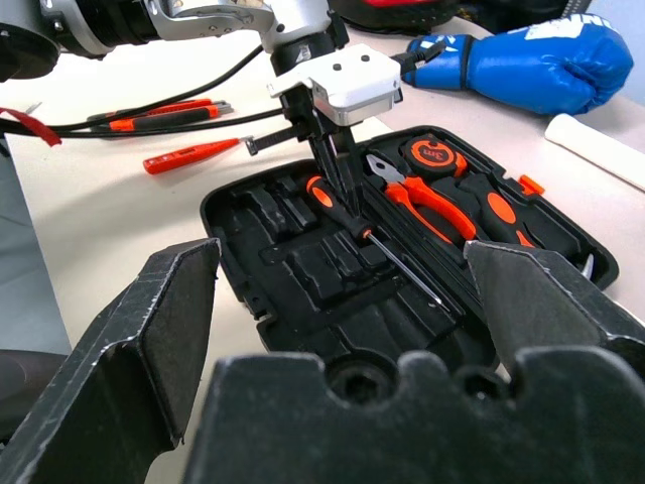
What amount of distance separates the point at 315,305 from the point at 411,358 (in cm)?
24.2

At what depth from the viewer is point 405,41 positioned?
653 mm

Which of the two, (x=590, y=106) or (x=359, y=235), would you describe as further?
(x=590, y=106)

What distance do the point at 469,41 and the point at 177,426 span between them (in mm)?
597

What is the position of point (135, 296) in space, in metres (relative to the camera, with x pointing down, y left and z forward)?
(0.008, 0.030, 0.064)

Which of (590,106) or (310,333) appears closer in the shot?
(310,333)

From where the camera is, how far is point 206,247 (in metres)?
0.091

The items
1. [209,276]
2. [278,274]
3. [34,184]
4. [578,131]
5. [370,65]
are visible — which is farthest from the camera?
[578,131]

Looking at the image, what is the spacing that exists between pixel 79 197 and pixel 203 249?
341 millimetres

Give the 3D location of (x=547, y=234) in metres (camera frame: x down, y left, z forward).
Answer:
(-0.009, -0.195, 0.340)

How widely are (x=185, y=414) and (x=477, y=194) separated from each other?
34.4 cm

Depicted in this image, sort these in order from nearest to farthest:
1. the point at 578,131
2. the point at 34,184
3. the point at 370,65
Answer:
the point at 370,65
the point at 34,184
the point at 578,131

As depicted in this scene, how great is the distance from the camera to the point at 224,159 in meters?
0.413

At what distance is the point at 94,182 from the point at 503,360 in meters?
0.397

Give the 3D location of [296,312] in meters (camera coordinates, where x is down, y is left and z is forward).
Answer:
(0.048, 0.017, 0.284)

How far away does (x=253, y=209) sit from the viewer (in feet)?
1.140

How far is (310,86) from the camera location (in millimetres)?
252

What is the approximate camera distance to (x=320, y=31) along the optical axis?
0.898 feet

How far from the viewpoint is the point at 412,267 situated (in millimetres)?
307

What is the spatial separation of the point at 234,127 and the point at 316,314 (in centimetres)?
26.4

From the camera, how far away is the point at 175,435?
67mm

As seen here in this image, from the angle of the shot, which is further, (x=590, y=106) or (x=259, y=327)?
(x=590, y=106)

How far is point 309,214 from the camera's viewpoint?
1.132 feet
